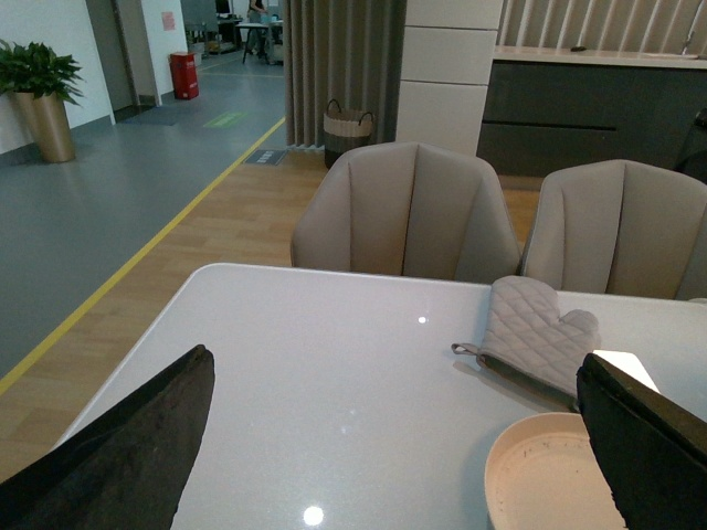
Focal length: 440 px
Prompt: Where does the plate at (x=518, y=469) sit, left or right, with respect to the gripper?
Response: right

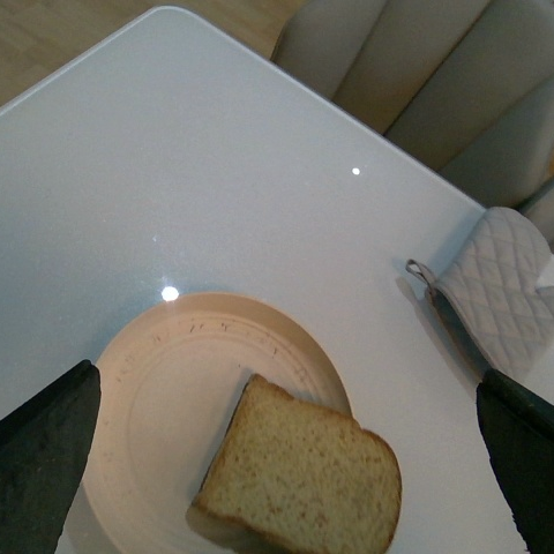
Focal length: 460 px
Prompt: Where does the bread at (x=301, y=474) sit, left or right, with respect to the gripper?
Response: right

